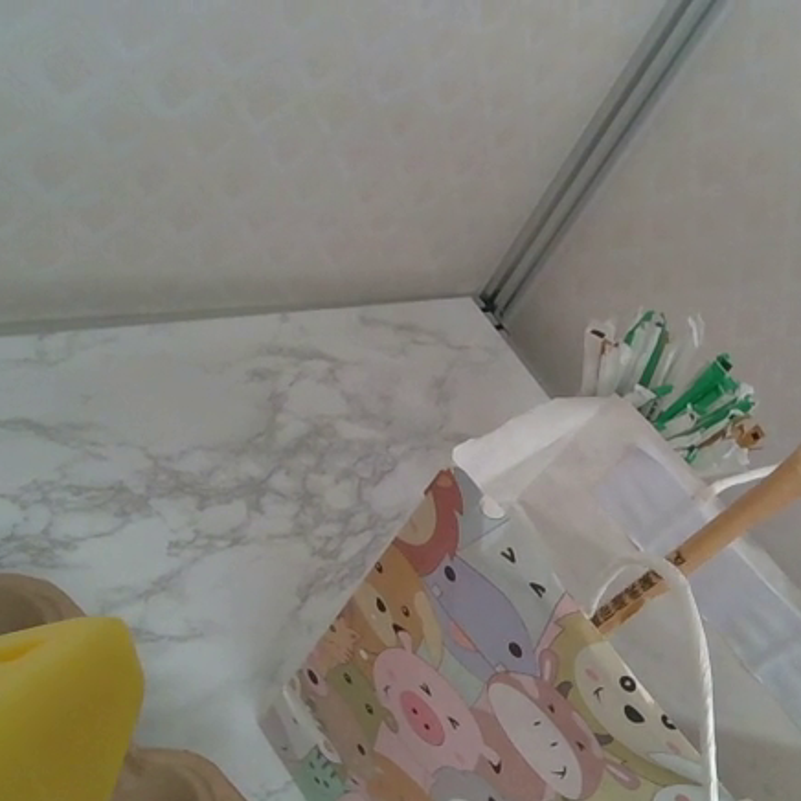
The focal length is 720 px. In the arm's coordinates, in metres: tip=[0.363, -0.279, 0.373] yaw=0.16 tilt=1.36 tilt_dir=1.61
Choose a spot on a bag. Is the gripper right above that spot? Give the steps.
Bag: pixel (462, 730)
Where the gripper would land: below the picture
Offset right in the picture: about 0.082 m
Offset up in the picture: about 0.083 m
Picture right, in the arm's axes = (cos(yaw), sin(yaw)) = (cos(0.16), sin(0.16)) = (0.987, 0.159)
Picture up, in the arm's axes = (-sin(yaw), cos(yaw)) = (-0.159, 0.987)
Move = offset right * picture right + offset up * picture up = 0.082 * (0.987, 0.159) + 0.083 * (-0.159, 0.987) = (0.068, 0.095) m
Target = tip + move = (0.363, -0.279) + (0.068, 0.095) = (0.431, -0.184) m
Length of the move = sqrt(0.068^2 + 0.095^2) = 0.117 m
Lined up (within 0.02 m)? 0.117 >= 0.02, so no
